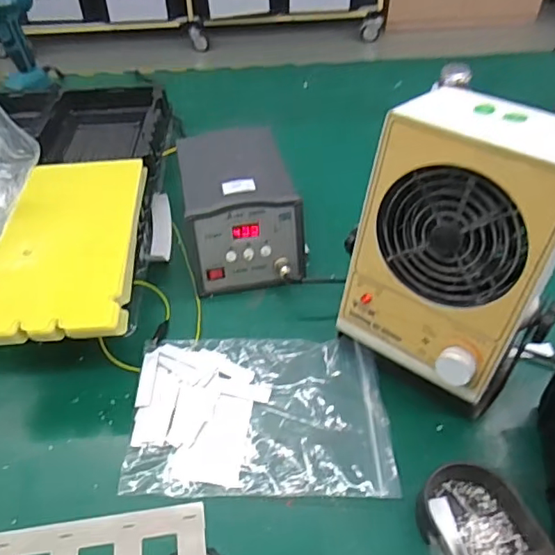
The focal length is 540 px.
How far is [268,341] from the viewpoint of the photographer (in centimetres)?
55.7

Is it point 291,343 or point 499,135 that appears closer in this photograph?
point 499,135

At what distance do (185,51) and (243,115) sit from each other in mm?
1829

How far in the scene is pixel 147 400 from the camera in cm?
50.5

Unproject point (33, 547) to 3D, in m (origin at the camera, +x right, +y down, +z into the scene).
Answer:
(-0.135, 0.150, 0.285)

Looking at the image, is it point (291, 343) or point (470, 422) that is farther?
point (291, 343)

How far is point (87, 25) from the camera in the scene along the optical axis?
2.360 metres

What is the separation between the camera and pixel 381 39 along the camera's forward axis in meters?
2.548

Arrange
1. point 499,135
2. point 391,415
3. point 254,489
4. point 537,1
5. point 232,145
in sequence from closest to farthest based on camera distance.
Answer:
point 499,135, point 254,489, point 391,415, point 232,145, point 537,1

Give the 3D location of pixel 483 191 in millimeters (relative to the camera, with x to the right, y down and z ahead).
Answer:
(142, -59, 388)

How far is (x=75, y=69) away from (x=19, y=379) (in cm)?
231.8

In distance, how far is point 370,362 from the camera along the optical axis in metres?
0.531

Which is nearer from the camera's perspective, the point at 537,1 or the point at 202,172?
the point at 202,172

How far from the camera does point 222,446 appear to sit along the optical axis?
473 mm

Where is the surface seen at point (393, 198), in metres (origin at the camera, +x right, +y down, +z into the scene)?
(0.090, -0.061, 0.430)

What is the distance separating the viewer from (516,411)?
1.664 feet

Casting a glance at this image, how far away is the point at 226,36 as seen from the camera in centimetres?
249.4

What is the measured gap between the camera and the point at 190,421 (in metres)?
0.491

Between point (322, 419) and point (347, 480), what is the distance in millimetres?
60

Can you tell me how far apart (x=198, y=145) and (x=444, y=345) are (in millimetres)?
364

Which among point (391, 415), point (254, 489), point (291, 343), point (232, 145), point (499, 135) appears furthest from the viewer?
point (232, 145)

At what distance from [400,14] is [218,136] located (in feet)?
7.245

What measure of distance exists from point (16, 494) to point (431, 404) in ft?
1.247
